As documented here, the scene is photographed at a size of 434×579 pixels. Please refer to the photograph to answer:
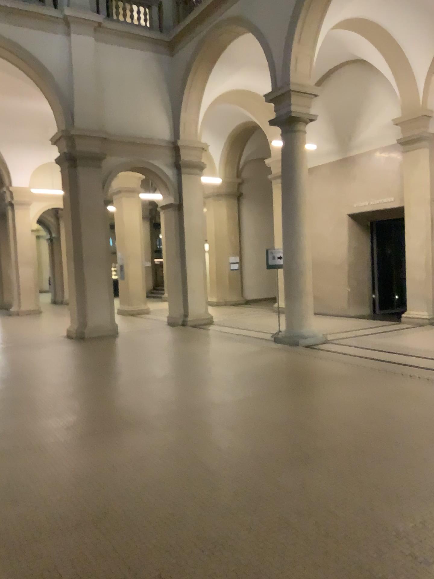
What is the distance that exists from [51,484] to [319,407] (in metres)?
2.66

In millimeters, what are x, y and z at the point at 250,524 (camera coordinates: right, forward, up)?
(208, 2887, -1440)

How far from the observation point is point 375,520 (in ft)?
9.47

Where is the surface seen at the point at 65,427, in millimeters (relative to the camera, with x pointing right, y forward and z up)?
(-1460, 4695, -1399)

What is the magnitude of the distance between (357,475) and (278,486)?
60 cm

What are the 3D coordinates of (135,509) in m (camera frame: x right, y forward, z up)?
(-0.52, 3.12, -1.45)

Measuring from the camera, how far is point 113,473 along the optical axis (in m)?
3.67

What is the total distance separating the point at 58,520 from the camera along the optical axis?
3.03 m

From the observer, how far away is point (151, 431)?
4492mm

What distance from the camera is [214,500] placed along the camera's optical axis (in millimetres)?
3191

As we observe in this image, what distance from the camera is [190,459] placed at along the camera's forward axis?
3854mm

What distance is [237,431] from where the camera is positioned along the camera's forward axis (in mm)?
4395

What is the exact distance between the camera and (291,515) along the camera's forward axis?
9.75 feet

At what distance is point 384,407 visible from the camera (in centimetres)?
485
